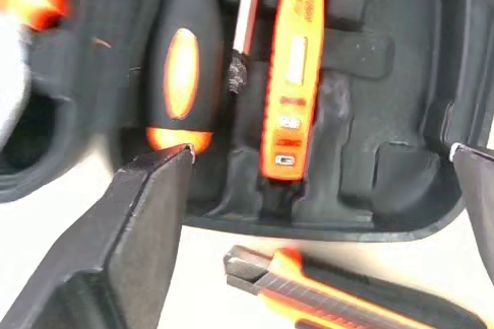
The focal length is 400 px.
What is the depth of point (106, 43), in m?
0.14
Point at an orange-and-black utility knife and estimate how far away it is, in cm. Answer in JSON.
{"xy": [383, 321], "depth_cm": 15.9}
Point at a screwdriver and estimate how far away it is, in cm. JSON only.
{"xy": [186, 54], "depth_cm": 14.1}
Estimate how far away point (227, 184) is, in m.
0.15
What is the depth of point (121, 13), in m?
0.14
